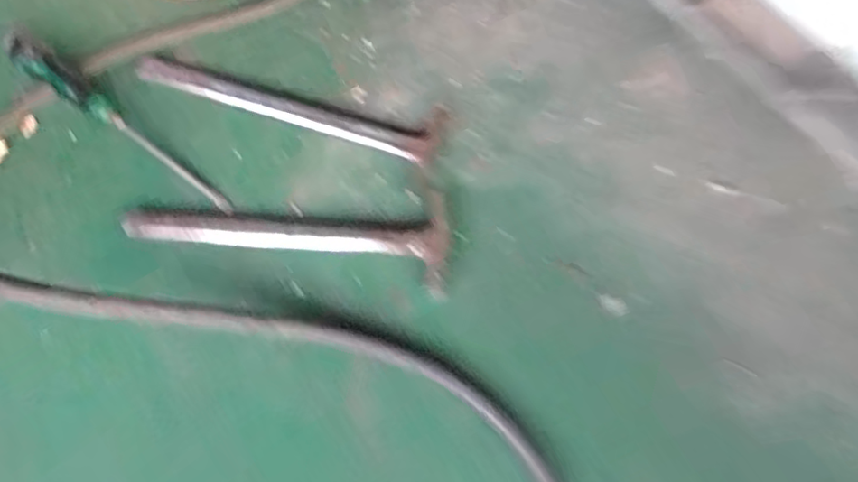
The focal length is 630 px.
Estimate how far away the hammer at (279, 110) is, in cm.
62.8
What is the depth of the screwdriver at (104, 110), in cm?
59.2
